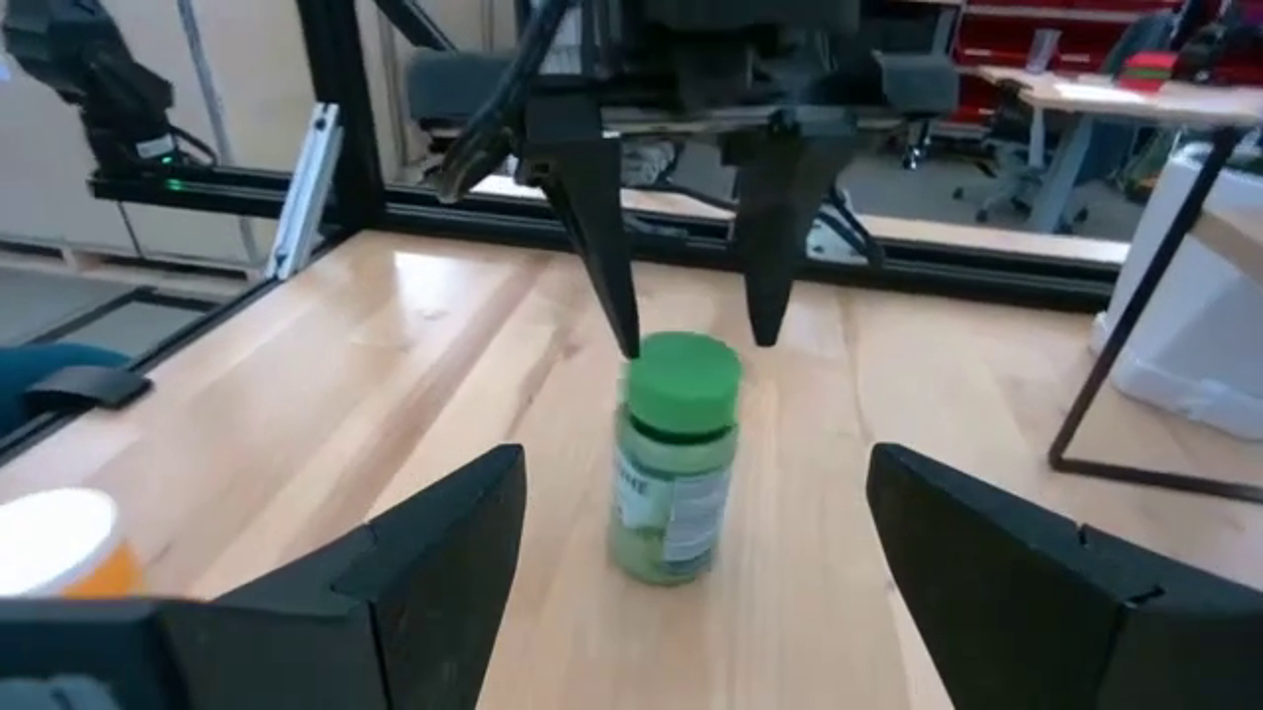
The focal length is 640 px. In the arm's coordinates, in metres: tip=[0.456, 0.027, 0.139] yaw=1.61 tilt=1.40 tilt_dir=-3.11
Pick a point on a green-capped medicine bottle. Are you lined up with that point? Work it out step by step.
Green-capped medicine bottle: pixel (677, 484)
Where the gripper would land, going straight down: below the picture
Offset right in the picture ≈ 0.009 m
Offset up in the picture ≈ 0.097 m
Picture right, in the arm's axes = (cos(yaw), sin(yaw)) = (cos(1.61), sin(1.61)) = (-0.039, 0.999)
Picture up, in the arm's axes = (-sin(yaw), cos(yaw)) = (-0.999, -0.039)
Move = offset right * picture right + offset up * picture up = 0.009 * (-0.039, 0.999) + 0.097 * (-0.999, -0.039) = (-0.097, 0.005) m
New position = tip + move = (0.456, 0.027) + (-0.097, 0.005) = (0.359, 0.032) m
Length of the move = sqrt((-0.097)^2 + 0.005^2) = 0.097 m
Lined up (within 0.02 m)? 0.097 >= 0.02, so no
